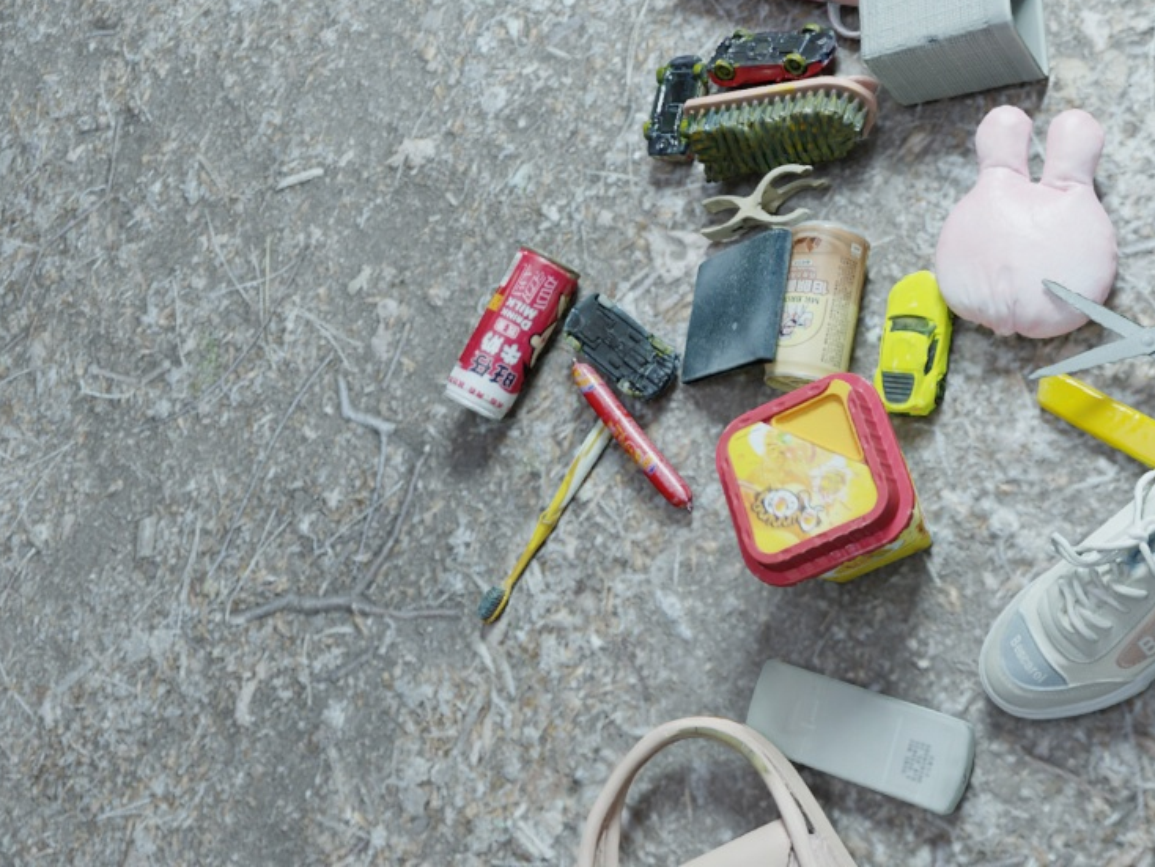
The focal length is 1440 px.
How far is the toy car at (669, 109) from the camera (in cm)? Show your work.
Opposite edges: (682, 55), (666, 162)
Real span across the line of sight ≈ 8.5 cm
Apparent span = √((682 − 666)² + (162 − 55)²) = 108 px
Distance from the camera = focal length × real span ÷ apparent span = 1440 × 8.5 ÷ 108 = 113.3 cm
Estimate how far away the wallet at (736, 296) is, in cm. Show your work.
Opposite edges: (786, 228), (683, 382)
Real span across the line of sight ≈ 13.3 cm
Apparent span = √((786 − 683)² + (382 − 228)²) = 185 px
Distance from the camera = focal length × real span ÷ apparent span = 1440 × 13.3 ÷ 185 = 103.5 cm
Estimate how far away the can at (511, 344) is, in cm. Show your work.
Opposite edges: (553, 261), (468, 409)
Real span across the line of sight ≈ 13.3 cm
Apparent span = √((553 − 468)² + (409 − 261)²) = 171 px
Distance from the camera = focal length × real span ÷ apparent span = 1440 × 13.3 ÷ 171 = 112.0 cm
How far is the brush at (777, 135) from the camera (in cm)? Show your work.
Opposite edges: (681, 139), (878, 107)
Real span across the line of sight ≈ 15.0 cm
Apparent span = √((878 − 681)² + (139 − 107)²) = 200 px
Distance from the camera = focal length × real span ÷ apparent span = 1440 × 15.0 ÷ 200 = 108.0 cm
